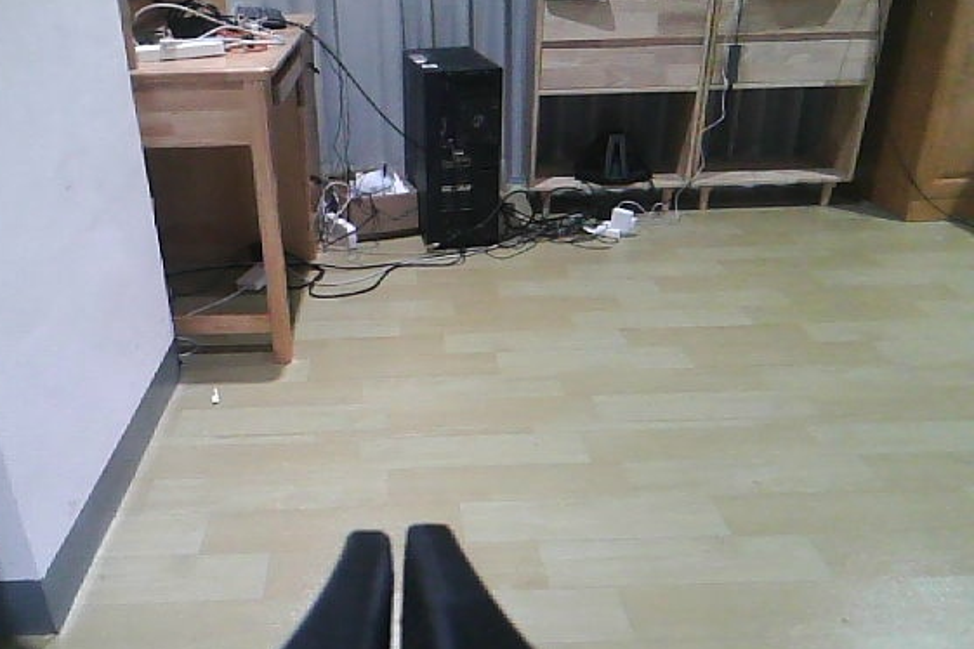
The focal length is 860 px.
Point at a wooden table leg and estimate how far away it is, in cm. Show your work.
Position in the image: (263, 92)
Opposite edges: (257, 83), (282, 362)
Apparent size = √((282 - 257)² + (362 - 83)²) = 280 px
Physical size ≈ 70.1 cm
Depth = focal length · physical size / apparent size = 860 · 70.1 / 280 = 215.3 cm
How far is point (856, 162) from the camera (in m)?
3.352
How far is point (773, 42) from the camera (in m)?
3.002
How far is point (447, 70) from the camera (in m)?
2.749
